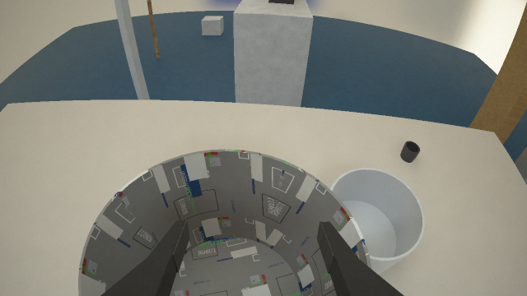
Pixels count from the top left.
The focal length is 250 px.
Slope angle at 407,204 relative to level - 89°
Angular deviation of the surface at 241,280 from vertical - 90°
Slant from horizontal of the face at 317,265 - 77°
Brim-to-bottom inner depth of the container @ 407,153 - 0.028 m
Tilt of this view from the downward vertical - 45°
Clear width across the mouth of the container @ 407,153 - 0.030 m
